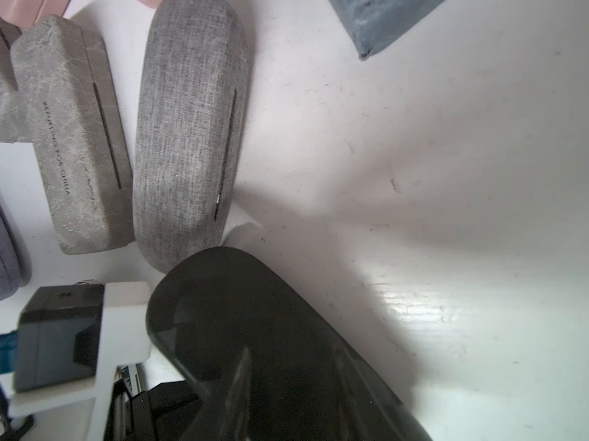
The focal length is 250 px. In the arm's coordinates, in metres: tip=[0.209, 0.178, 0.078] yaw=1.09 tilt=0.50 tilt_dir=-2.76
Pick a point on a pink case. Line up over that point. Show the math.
Pink case: pixel (22, 13)
Spot straight below the gripper: (329, 287)
Error right in the picture: about -0.244 m
Error up in the picture: about 0.184 m
Picture right, in the arm's axes = (cos(yaw), sin(yaw)) = (cos(1.09), sin(1.09)) = (0.462, 0.887)
Picture up, in the arm's axes = (-sin(yaw), cos(yaw)) = (-0.887, 0.462)
Move = error right * picture right + error up * picture up = -0.244 * (0.462, 0.887) + 0.184 * (-0.887, 0.462) = (-0.276, -0.131) m
Goal = tip + move = (0.209, 0.178) + (-0.276, -0.131) = (-0.067, 0.047) m
Distance to move = sqrt((-0.276)^2 + (-0.131)^2) = 0.306 m
Lined up to begin with (within 0.02 m)? 0.306 >= 0.02, so no
